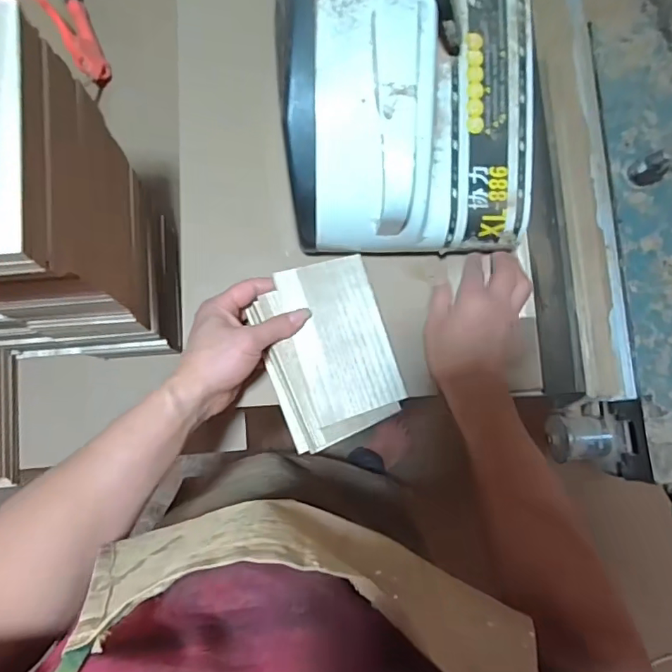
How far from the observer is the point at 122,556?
32.1 centimetres

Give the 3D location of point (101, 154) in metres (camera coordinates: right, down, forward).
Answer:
(-0.204, -0.158, 0.443)

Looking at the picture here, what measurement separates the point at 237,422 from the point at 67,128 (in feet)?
1.33

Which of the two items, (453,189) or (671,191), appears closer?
(453,189)

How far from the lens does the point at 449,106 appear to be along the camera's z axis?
0.49 metres

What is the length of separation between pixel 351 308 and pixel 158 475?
24.3 centimetres

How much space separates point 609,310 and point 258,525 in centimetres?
40.0

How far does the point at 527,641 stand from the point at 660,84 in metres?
0.60

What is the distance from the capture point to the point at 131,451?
41.1 centimetres

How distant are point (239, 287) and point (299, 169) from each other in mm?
126

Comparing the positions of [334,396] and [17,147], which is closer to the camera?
[17,147]

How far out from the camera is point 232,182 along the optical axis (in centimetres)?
58.8

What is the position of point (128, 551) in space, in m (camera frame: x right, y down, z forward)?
(-0.133, 0.138, 0.326)

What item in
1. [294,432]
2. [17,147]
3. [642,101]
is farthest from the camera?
[642,101]

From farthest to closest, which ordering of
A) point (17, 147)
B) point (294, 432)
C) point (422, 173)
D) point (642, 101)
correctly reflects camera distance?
1. point (642, 101)
2. point (294, 432)
3. point (422, 173)
4. point (17, 147)

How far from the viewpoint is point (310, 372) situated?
49.9 cm

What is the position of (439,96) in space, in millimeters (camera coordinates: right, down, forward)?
(99, -231, 490)

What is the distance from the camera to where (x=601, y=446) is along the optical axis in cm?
59.8

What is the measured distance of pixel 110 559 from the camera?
31.6 cm

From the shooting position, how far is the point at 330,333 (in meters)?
0.52

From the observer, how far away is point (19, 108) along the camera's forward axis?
0.30 metres

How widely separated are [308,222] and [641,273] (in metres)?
0.36

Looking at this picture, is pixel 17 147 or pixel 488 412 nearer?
pixel 17 147
